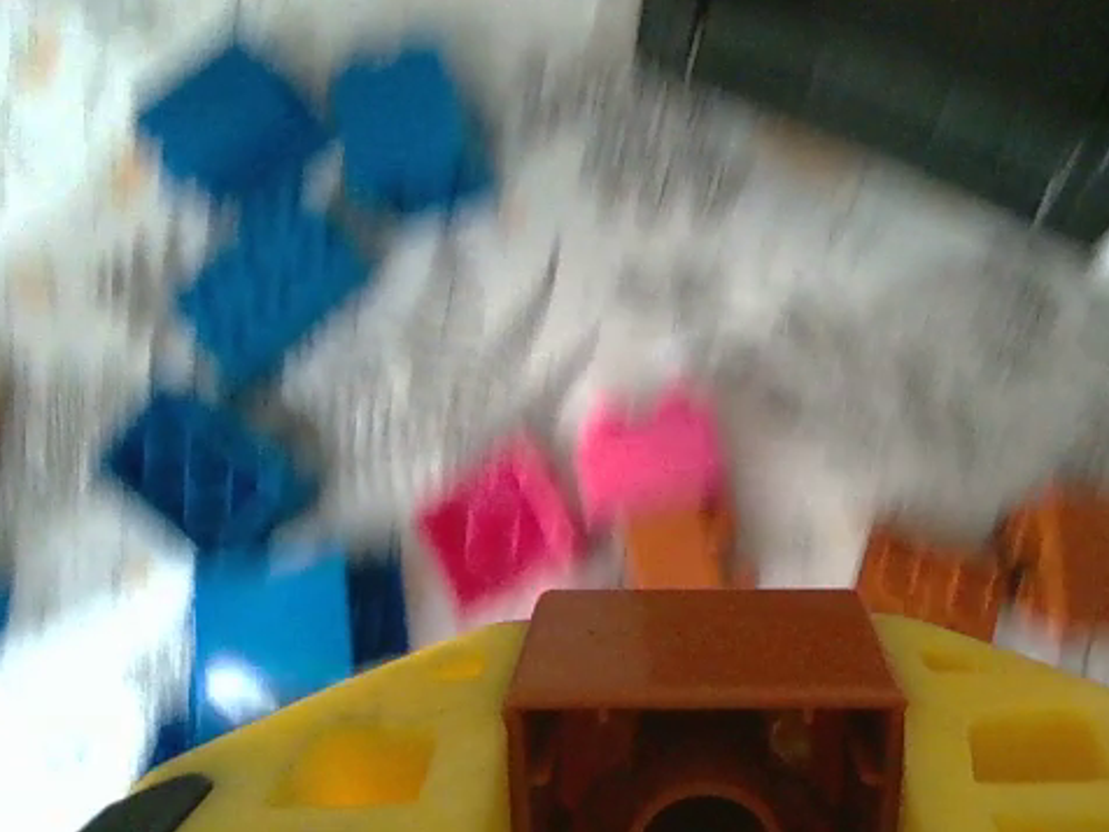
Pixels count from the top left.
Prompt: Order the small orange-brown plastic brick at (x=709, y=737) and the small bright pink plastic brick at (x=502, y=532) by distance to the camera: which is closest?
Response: small orange-brown plastic brick

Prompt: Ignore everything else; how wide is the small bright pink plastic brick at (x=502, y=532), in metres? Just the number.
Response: 0.034

